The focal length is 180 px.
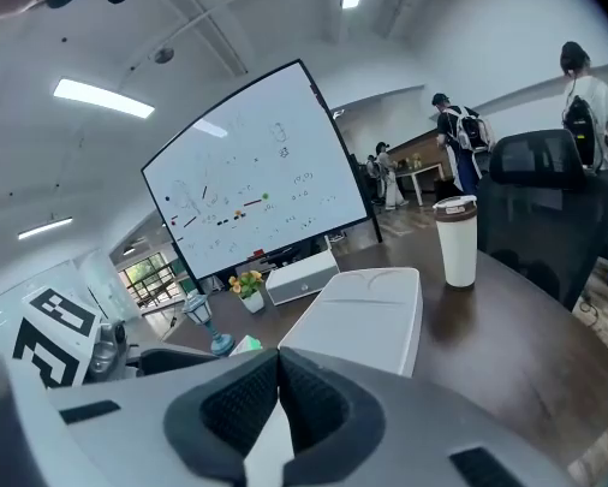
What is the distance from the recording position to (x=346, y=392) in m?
0.057

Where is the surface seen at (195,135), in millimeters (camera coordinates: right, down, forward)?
(-590, -628, 843)

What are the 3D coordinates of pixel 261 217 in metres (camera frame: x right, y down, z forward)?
(-0.227, -0.145, 0.956)

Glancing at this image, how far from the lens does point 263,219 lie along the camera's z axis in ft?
3.144

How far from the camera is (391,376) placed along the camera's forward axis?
66 mm

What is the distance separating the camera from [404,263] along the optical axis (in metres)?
0.527

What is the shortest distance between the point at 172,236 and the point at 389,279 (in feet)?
4.154

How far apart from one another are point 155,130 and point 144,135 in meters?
0.283

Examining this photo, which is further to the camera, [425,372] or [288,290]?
[288,290]

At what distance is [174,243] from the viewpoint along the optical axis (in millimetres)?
1051

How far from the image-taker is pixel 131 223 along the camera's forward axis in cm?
294.5

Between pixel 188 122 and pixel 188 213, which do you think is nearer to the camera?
pixel 188 213

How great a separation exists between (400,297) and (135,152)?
448.9cm

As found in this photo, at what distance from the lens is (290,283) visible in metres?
0.563

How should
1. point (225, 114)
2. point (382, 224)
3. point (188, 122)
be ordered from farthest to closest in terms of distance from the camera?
point (382, 224) > point (188, 122) > point (225, 114)

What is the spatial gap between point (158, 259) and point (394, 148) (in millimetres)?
6943

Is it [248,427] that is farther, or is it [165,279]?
[165,279]

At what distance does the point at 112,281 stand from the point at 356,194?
6.324 meters

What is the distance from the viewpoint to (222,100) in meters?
0.783

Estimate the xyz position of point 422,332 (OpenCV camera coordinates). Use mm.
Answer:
(223, 157, 286)

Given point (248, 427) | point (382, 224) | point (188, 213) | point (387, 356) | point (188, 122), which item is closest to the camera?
point (248, 427)

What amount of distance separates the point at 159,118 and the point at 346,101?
3.245 metres

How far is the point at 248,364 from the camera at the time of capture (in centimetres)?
7.5
